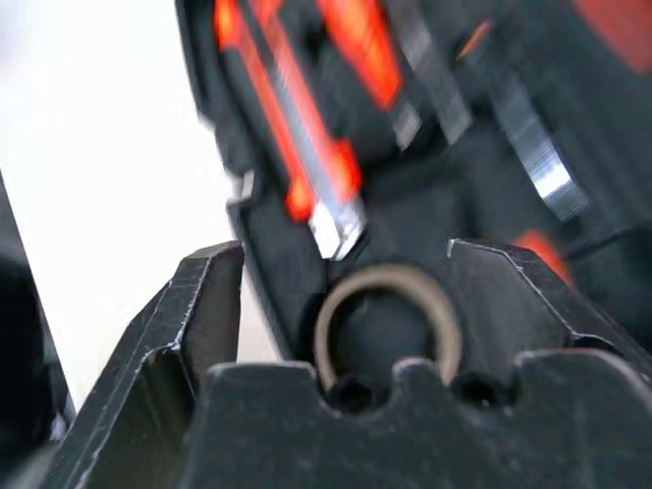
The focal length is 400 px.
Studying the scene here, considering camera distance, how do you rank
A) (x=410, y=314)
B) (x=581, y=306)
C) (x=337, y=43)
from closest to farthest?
(x=581, y=306) → (x=410, y=314) → (x=337, y=43)

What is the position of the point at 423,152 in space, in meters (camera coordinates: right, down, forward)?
(0.042, -0.038, 0.167)

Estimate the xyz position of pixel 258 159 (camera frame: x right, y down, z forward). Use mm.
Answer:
(-28, -37, 178)

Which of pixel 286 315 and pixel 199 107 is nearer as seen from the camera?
pixel 286 315

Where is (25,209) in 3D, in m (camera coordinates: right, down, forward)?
(-0.157, -0.018, 0.211)

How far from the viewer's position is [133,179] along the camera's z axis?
205mm

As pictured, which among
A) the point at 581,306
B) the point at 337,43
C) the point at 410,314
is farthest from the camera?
the point at 337,43

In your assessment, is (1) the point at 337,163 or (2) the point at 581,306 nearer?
(2) the point at 581,306

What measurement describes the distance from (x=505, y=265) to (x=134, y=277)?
168 mm

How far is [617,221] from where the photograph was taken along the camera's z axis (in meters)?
0.142

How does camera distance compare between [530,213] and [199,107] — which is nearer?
[530,213]

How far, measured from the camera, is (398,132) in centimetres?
16.6

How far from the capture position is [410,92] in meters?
0.168

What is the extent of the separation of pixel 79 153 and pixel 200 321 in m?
0.194

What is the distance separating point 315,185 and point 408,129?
4.5cm

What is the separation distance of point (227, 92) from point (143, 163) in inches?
2.33

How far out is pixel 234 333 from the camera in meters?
0.086

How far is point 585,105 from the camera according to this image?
0.154 meters

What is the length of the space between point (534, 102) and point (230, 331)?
0.147 metres

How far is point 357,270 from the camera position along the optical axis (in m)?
0.158

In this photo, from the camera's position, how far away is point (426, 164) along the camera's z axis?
0.166m

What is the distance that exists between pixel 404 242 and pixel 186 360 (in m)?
0.111

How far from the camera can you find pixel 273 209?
0.172m
